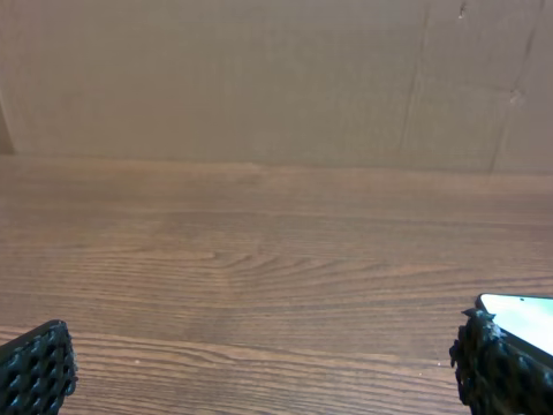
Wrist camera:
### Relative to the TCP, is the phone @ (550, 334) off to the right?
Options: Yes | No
Yes

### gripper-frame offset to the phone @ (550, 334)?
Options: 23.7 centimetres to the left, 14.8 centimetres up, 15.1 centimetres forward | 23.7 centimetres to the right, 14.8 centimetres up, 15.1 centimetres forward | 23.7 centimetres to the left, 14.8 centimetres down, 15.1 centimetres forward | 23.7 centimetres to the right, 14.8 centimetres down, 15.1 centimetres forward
23.7 centimetres to the right, 14.8 centimetres down, 15.1 centimetres forward

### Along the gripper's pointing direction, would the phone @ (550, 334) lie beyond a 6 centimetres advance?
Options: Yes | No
Yes

